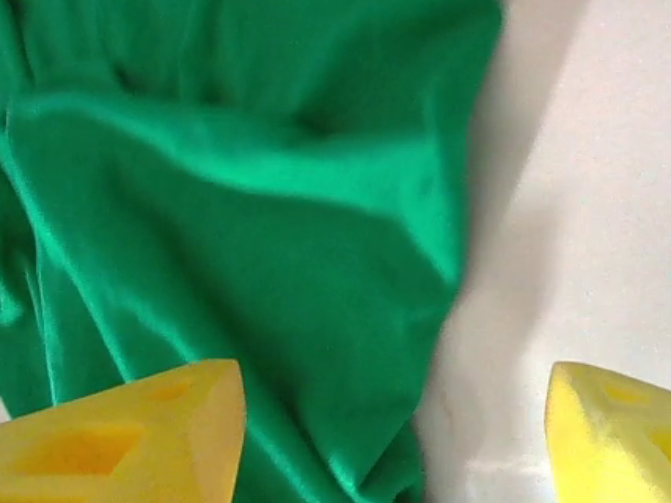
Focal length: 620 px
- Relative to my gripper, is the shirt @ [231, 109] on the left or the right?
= left
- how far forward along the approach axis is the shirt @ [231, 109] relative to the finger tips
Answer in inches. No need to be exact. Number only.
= 7
